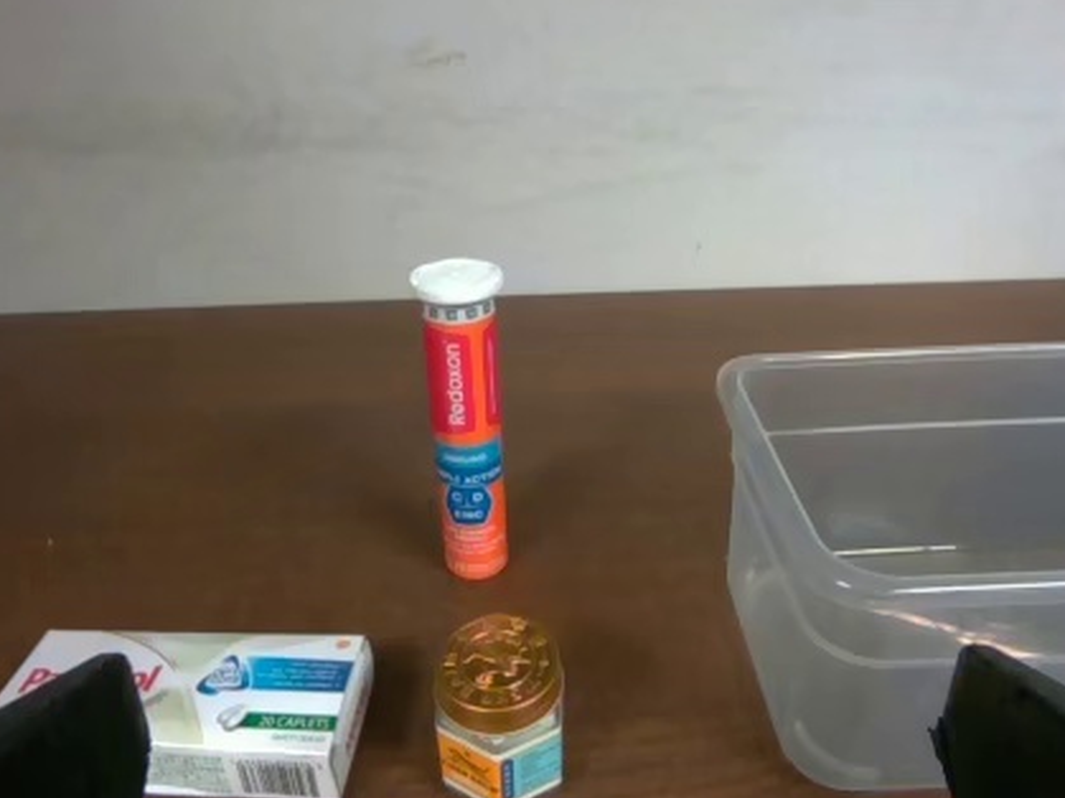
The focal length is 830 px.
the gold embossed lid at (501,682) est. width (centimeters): 3.7
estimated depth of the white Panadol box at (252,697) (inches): 10.5
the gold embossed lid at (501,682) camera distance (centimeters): 24.5
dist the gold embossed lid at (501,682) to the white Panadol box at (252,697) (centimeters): 8.6
